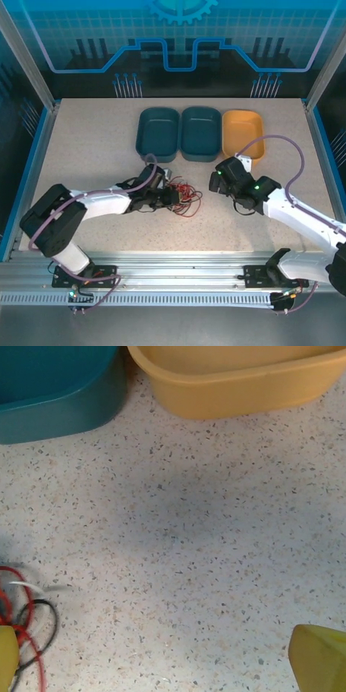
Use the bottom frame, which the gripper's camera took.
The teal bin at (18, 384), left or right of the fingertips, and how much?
From here, 12.2 cm left.
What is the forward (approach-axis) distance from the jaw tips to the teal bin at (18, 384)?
Close to 23.5 cm.
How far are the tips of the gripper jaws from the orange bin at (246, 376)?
Around 15.5 cm, I'd say.
